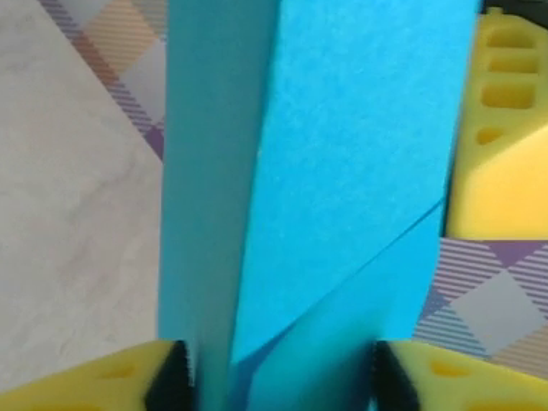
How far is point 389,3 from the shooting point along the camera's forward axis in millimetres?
65

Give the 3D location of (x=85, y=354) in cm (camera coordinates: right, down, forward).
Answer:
(-15.5, 12.2, 47.5)

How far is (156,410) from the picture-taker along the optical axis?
2.99 inches

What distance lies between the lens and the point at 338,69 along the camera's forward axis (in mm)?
65

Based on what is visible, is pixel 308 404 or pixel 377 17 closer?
pixel 377 17

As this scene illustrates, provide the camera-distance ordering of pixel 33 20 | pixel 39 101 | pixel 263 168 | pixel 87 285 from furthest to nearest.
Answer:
pixel 33 20
pixel 39 101
pixel 87 285
pixel 263 168

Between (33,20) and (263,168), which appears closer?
(263,168)

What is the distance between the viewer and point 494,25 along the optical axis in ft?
0.446

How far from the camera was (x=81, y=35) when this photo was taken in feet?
2.645

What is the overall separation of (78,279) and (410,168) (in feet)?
1.590

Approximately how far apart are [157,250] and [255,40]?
0.579m

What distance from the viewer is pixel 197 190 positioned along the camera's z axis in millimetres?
92

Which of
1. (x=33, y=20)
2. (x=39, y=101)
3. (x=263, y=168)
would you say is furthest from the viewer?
(x=33, y=20)

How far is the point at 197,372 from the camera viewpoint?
94 mm

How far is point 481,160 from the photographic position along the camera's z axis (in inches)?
4.18

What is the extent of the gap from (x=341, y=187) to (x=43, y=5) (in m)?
0.833

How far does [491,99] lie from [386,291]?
0.194ft

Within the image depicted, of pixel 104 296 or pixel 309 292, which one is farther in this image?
pixel 104 296

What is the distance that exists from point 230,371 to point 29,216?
48.6 cm

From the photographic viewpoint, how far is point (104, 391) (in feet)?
0.241

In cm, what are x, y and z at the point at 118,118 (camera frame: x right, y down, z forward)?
(-19.9, -11.2, 71.8)

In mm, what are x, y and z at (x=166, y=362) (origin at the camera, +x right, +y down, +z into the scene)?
(-15, 22, 82)

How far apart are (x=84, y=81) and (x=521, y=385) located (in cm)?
71.2
